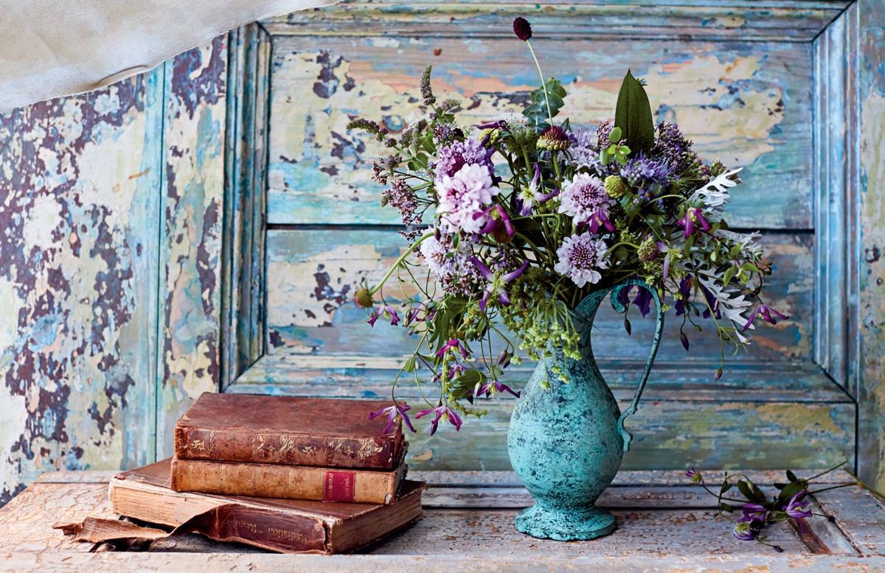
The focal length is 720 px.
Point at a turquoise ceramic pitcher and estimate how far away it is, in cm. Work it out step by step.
Location: (572, 434)
Endpoints: (549, 537), (605, 289)
Span in pixels = √((605 − 549)² + (537 − 289)²) = 254 px
True span ≈ 23.9 cm
Distance from the camera = focal length × true span ÷ span in pixels = 720 × 23.9 ÷ 254 = 67.7 cm
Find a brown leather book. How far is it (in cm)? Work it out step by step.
Location: (260, 514)
Endpoints: (111, 498), (417, 519)
Span in pixels = √((417 − 111)² + (519 − 498)²) = 307 px
True span ≈ 28.1 cm
Distance from the camera = focal length × true span ÷ span in pixels = 720 × 28.1 ÷ 307 = 65.9 cm
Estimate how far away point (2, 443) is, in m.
0.922
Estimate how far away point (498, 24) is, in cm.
91.6
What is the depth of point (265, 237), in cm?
92.7
